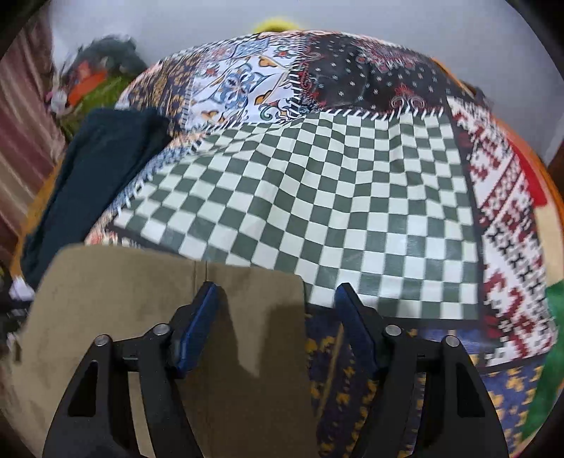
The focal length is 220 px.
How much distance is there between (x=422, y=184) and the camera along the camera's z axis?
0.477 feet

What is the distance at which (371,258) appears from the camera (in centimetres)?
14.2

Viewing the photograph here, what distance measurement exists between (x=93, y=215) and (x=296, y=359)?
250mm

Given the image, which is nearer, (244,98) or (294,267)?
(294,267)

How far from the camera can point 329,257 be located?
0.152 metres

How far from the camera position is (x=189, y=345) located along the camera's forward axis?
0.229 ft

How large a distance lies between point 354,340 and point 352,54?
0.337 m

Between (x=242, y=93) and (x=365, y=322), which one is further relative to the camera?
(x=242, y=93)

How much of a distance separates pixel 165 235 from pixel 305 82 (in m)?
0.253

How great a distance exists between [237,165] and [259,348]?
13.5cm

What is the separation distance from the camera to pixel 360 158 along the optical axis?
18.3 centimetres

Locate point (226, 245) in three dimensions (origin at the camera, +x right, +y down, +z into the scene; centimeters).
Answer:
(-3.1, 0.7, 13.7)

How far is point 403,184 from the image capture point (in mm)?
154

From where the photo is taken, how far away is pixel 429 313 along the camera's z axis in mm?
106

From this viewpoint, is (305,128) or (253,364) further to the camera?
(305,128)

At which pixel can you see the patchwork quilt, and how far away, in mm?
(317, 183), 178 mm

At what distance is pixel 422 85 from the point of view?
0.167 metres

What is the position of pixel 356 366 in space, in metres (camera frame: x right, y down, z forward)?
(0.049, 0.081, 0.108)
